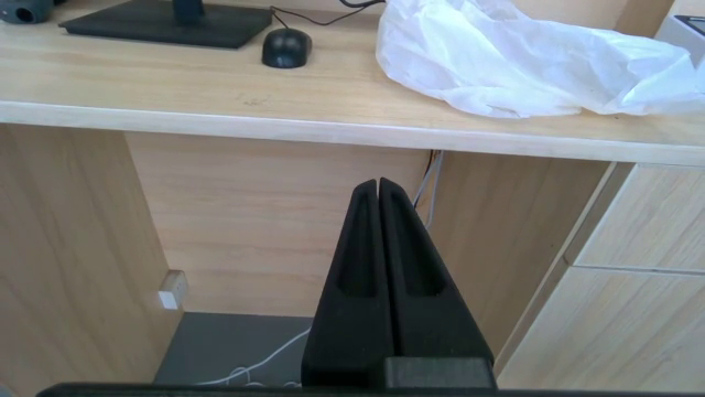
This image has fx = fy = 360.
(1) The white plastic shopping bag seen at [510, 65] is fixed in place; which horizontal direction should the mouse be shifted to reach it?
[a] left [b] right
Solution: b
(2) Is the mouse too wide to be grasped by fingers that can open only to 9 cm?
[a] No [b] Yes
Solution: a
